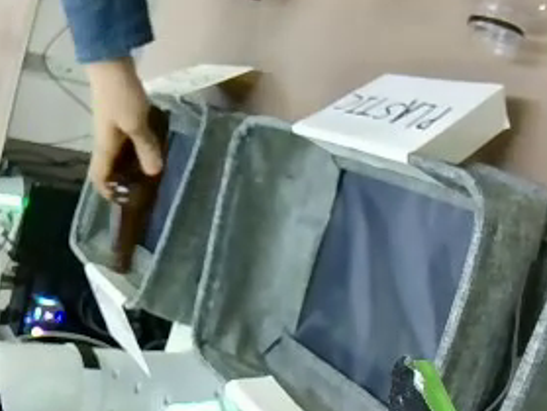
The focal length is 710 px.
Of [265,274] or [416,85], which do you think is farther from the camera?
[265,274]

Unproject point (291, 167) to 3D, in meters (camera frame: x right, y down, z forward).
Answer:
(0.016, -0.034, 0.635)

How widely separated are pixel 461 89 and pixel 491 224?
5.32 inches

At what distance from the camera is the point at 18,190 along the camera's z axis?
1836 mm

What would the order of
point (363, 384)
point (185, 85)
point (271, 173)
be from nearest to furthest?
point (363, 384) < point (271, 173) < point (185, 85)

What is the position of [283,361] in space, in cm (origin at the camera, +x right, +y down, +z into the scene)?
(1.1, 14.0, 63.4)

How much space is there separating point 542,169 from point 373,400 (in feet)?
0.737

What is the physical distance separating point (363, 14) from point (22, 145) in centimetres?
176.5

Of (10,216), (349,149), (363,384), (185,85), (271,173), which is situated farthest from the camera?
(10,216)

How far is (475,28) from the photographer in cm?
50.2

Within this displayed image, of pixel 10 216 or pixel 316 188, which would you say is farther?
pixel 10 216

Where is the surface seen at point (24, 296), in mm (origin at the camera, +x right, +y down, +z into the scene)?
(-728, 269, 1998)

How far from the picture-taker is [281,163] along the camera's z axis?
2.076ft

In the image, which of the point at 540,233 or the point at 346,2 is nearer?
the point at 540,233

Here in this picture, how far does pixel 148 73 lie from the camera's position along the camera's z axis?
3.403 ft

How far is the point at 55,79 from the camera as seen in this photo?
2.280 meters

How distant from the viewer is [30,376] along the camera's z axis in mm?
844

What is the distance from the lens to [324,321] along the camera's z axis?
624 millimetres

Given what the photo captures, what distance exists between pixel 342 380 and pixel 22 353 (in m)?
0.464

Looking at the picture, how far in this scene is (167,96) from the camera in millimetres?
763

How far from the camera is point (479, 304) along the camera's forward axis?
0.397 m

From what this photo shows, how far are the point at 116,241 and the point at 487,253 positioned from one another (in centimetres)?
55.7

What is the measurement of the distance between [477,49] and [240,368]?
1.090ft
